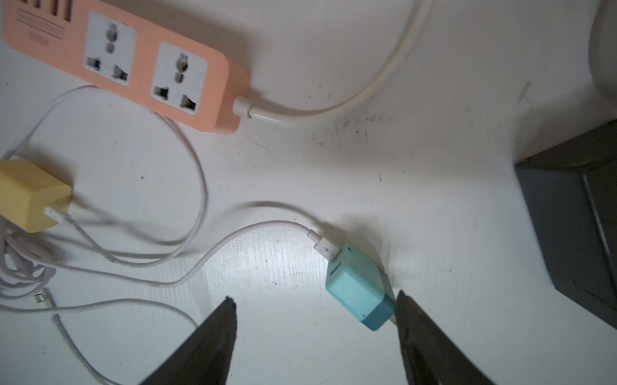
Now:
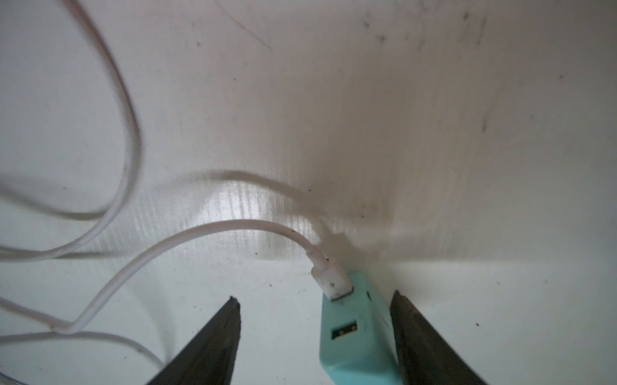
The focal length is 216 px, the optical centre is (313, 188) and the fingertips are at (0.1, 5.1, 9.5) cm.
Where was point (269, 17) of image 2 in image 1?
[270, 140]
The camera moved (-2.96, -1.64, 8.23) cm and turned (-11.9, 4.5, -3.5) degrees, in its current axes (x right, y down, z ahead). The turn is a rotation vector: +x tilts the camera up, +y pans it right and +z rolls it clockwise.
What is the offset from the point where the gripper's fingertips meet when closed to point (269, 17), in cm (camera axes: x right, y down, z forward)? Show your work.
Same point in image 1: (270, 140)
Lens distortion: small
Without the rotation = (270, 140) rotated by (11.9, -4.5, 3.5) degrees = (253, 85)
Parallax in y = 85 - 17 = 68 px
Pixels from centre = 85 - 188 = -103 px
Depth = (focal length * move down - pixels from centre * move ahead) / parallax = (216 * (-1.64) - (-103) * 8.23) / 68 = (-354.24 - (-847.69)) / 68 = 493.45 / 68 = 7.3 cm
Right of the camera ≈ -1.5 cm
Down from the camera ≈ -5.4 cm
From the fingertips = (right, down, depth) - fingertips = (-1.5, -5.4, 7.3) - (0.1, 5.1, 9.5) = (-1.6, -10.5, -2.2) cm
Would closing now pinch that exact spot? no
